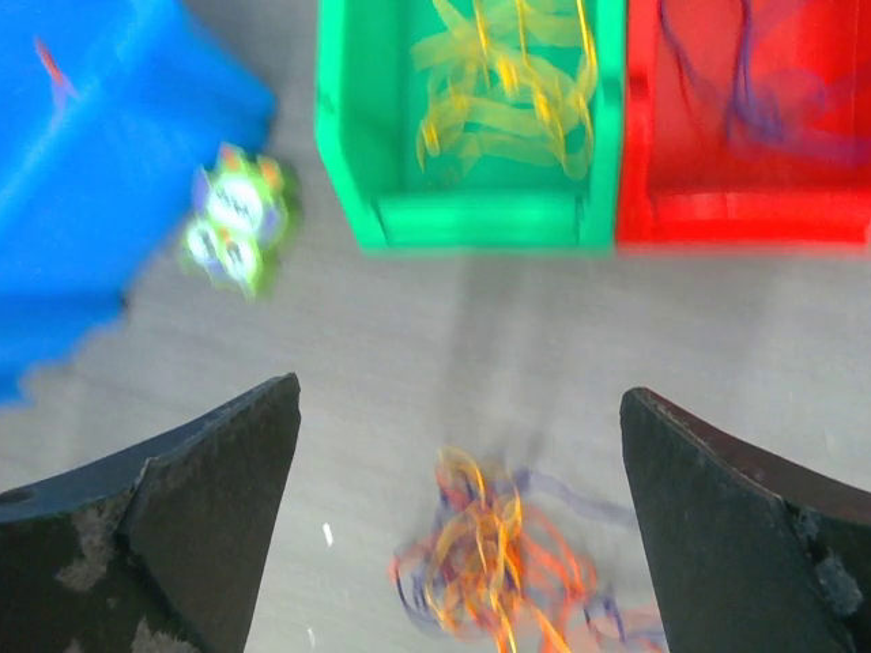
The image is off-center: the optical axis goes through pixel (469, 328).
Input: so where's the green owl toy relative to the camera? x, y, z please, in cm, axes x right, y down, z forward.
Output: [-12.2, -5.3, 31.1]
